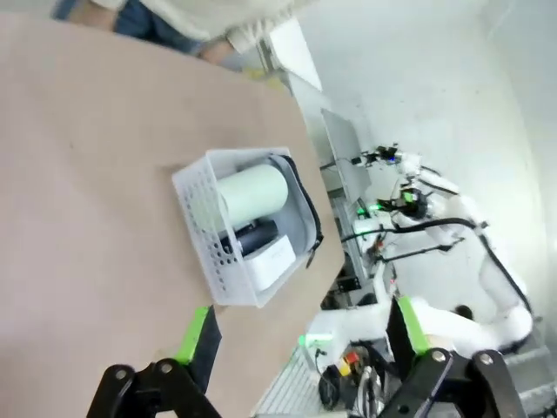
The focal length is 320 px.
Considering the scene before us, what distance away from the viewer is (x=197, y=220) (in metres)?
0.42

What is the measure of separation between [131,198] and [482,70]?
3.60 meters

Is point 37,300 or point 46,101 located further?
point 46,101

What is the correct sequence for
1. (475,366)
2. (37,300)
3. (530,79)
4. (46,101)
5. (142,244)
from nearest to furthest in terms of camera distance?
(475,366) < (37,300) < (46,101) < (142,244) < (530,79)

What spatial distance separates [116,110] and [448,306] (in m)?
3.71

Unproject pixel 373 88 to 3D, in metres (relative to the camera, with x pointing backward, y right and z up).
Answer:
(-3.208, 1.050, 1.387)

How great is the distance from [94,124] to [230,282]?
0.867 ft

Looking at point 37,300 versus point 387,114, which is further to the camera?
point 387,114

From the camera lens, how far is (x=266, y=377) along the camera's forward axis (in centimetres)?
49.3

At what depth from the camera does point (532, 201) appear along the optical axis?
8.509ft

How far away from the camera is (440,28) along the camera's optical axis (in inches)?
107.29

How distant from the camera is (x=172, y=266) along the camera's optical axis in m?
0.38

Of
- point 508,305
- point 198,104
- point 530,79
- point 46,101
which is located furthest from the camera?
point 530,79

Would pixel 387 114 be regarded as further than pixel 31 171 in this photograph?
Yes

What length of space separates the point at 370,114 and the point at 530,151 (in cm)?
186.5

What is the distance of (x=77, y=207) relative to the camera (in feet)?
0.91

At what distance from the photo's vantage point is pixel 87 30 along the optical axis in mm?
310

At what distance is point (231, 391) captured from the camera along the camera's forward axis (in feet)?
1.34

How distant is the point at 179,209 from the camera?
41.8 cm

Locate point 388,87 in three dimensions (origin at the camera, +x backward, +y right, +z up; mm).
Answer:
(-3136, 1201, 1383)

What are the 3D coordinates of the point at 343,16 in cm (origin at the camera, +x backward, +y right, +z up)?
(-270.3, 64.7, 198.6)

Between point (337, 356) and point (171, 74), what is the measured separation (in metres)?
0.93

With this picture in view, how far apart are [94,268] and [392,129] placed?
340.8 cm
